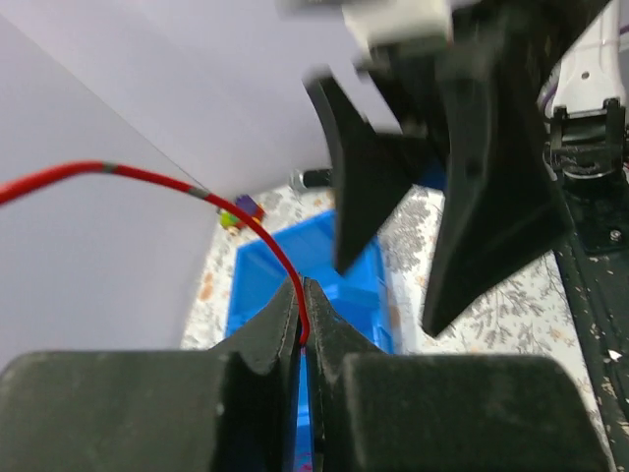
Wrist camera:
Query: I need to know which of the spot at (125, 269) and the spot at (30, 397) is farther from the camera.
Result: spot at (125, 269)
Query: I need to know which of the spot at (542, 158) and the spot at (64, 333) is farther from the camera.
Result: spot at (64, 333)
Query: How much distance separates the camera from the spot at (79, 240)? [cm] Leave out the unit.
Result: 71.4
